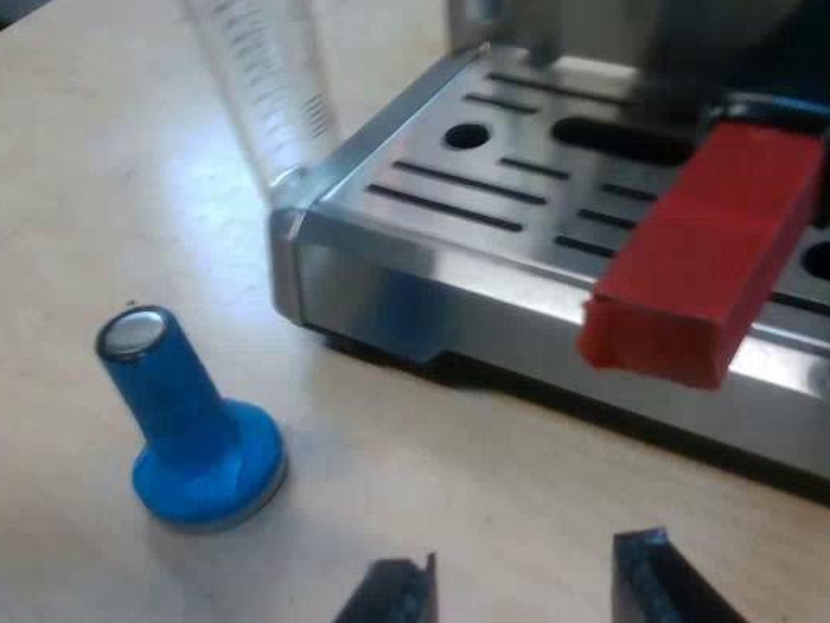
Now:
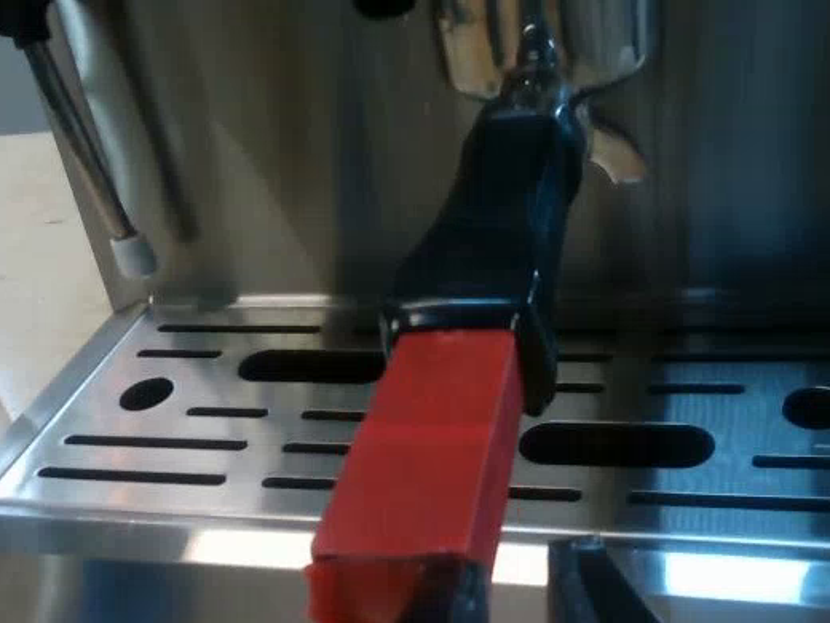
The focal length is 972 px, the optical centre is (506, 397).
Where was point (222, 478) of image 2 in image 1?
[520, 227]
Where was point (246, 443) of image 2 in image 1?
[546, 200]
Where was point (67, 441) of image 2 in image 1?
[393, 165]
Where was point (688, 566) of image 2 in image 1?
out of view
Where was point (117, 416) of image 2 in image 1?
[438, 151]
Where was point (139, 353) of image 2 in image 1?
[466, 96]
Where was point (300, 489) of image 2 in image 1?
[586, 252]
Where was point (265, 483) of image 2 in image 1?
[557, 240]
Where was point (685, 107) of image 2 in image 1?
out of view
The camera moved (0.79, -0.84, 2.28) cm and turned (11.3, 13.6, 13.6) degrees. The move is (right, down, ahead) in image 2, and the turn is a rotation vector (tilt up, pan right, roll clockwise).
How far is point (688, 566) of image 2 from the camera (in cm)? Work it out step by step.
Same point in image 1: out of view, so can't triangulate
Depth by eye ≈ 24.6 cm
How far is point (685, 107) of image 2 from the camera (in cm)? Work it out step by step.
Same point in image 1: out of view, so can't triangulate
Depth by eye ≈ 29.7 cm
